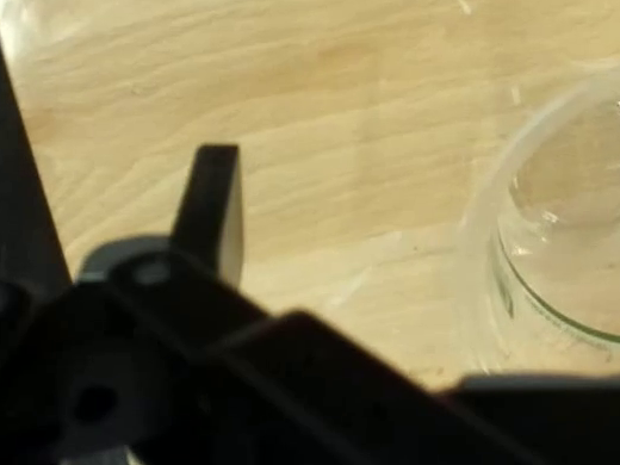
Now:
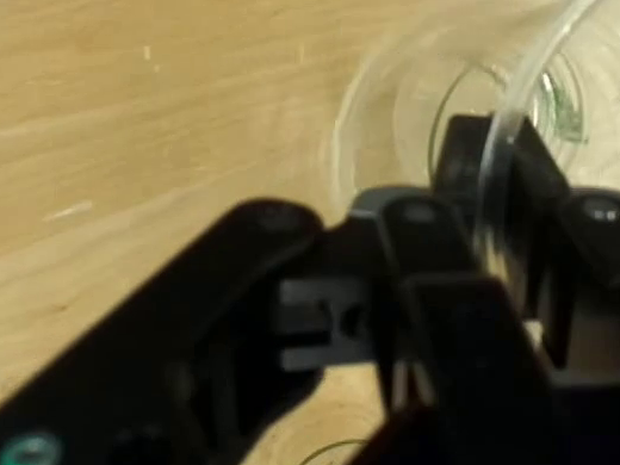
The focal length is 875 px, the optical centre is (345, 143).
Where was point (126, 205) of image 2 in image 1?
out of view
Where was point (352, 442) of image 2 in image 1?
out of view
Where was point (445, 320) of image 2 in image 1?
on the gripper
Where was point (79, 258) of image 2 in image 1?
out of view
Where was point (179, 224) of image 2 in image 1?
out of view
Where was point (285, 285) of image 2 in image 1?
on the gripper
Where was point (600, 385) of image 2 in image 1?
on the gripper
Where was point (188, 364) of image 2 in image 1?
on the gripper
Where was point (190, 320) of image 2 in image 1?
on the gripper
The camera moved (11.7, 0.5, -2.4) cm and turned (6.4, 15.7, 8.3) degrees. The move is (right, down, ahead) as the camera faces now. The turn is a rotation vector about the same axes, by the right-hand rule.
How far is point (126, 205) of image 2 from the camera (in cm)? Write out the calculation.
Match in image 1: out of view, so can't triangulate
Estimated depth: about 32.0 cm
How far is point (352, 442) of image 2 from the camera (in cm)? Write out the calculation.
Match in image 1: out of view, so can't triangulate
Estimated depth: about 34.9 cm
